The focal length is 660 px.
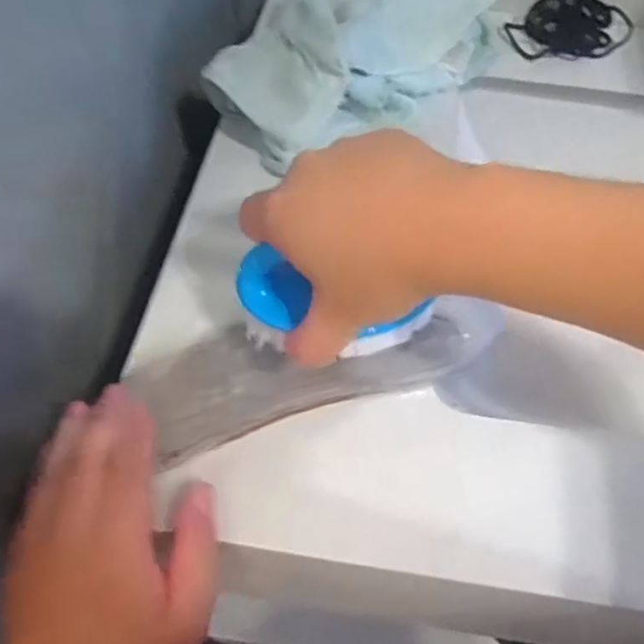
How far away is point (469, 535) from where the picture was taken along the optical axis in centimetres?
34.2

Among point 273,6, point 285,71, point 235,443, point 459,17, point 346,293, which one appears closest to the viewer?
point 346,293

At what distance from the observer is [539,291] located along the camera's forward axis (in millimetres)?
274

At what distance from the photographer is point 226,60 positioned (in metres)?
0.46

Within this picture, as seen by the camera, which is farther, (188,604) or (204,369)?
(204,369)

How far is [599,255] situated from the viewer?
0.852 ft

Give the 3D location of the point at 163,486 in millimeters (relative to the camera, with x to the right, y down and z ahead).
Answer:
(-79, 83, 339)

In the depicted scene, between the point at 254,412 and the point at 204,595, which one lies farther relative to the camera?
the point at 254,412

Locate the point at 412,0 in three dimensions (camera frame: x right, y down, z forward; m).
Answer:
(0.070, -0.250, 0.500)

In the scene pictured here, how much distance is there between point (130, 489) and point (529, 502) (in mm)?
206

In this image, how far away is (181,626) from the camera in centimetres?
31.4

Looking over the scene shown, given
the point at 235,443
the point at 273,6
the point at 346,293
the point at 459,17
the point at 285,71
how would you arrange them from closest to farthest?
the point at 346,293 < the point at 235,443 < the point at 285,71 < the point at 459,17 < the point at 273,6

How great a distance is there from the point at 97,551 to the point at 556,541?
0.742ft

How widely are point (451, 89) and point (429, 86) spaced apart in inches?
0.94

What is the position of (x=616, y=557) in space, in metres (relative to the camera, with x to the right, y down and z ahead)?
(0.151, 0.121, 0.334)

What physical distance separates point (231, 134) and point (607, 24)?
0.34 metres

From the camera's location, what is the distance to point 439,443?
366 mm

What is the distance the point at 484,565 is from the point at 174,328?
22.0cm

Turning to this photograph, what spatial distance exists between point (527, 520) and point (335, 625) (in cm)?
41.8

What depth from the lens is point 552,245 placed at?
10.61 inches

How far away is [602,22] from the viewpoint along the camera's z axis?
54.9cm

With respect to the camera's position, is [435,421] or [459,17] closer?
[435,421]

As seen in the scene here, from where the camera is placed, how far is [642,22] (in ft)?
1.83
